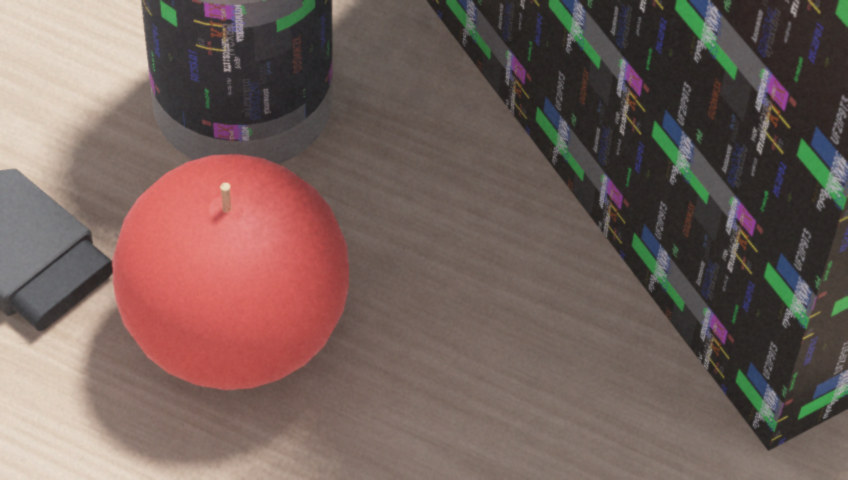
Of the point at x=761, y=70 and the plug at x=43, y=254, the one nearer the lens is the point at x=761, y=70.
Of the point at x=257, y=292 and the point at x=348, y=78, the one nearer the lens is the point at x=257, y=292.
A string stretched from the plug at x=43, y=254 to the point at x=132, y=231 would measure 5.2 centimeters.
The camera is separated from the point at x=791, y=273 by 58.5 centimeters.
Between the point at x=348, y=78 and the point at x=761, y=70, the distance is 19.3 centimeters.
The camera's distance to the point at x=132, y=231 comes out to 62.0 centimeters.
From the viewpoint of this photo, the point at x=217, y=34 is 64.1 centimeters away.
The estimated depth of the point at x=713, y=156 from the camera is 59.6 centimeters.
